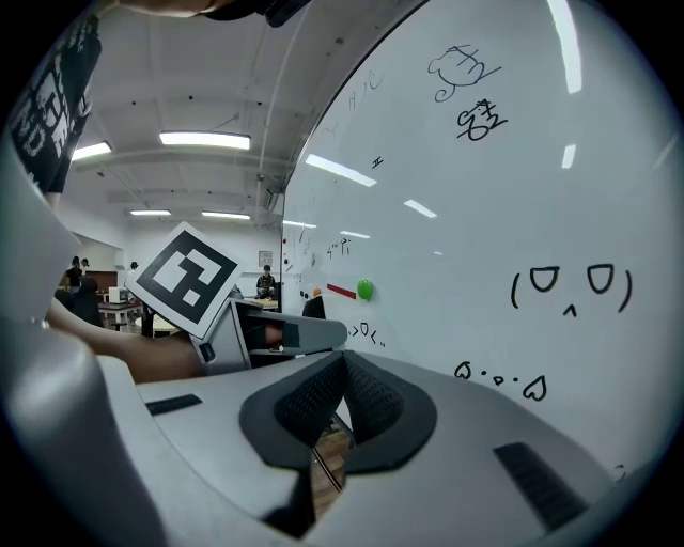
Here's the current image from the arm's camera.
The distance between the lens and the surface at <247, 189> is 136.9 inches.
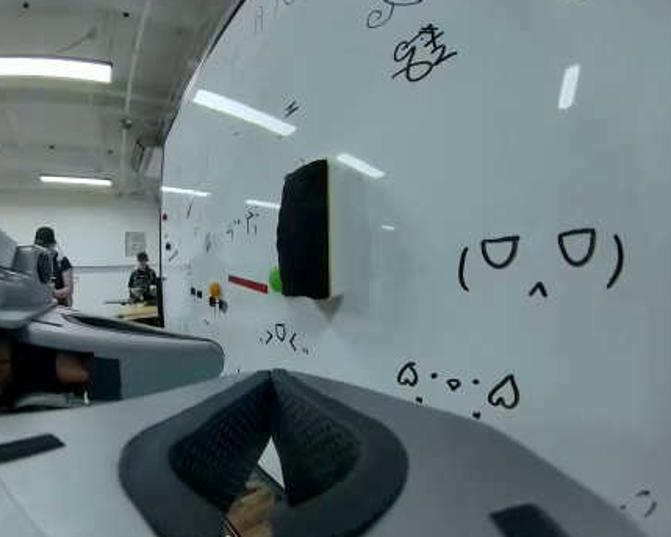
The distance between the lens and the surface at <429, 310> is 6.2 inches.
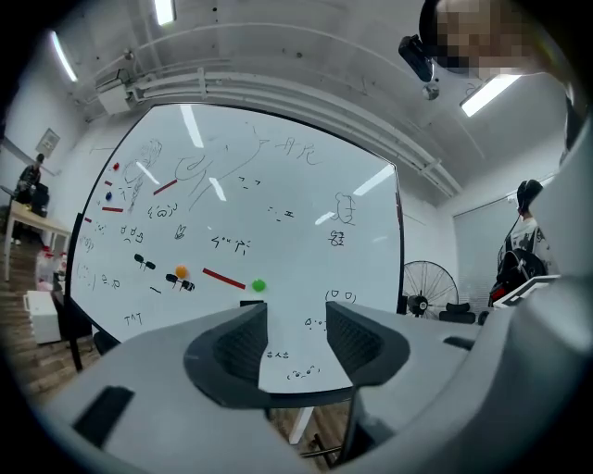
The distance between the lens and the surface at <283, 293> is 12.5 inches.
